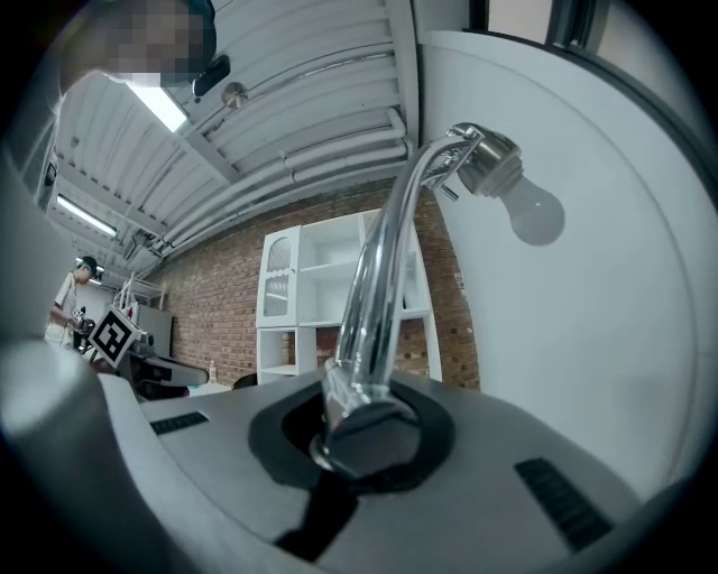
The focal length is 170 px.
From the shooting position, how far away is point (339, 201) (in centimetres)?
146.2

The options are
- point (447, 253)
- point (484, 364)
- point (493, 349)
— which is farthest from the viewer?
point (447, 253)

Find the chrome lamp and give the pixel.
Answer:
(378, 281)

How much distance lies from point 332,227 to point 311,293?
463mm

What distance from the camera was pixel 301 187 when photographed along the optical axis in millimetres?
1416

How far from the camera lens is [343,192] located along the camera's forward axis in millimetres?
1486

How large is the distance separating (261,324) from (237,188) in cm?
133.3

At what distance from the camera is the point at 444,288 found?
1.055 meters

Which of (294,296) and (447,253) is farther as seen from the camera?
(447,253)

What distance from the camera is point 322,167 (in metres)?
1.231

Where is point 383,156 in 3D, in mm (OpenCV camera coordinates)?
(184, -1023, 1145)

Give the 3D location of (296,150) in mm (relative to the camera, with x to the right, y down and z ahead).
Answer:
(-632, -1349, 1375)

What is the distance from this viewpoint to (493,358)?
71.1 cm

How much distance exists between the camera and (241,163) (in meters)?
1.360

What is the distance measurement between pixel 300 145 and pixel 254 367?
208.2cm

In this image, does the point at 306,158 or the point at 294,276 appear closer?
the point at 294,276

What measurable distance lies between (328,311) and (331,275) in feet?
0.812

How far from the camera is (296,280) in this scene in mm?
941
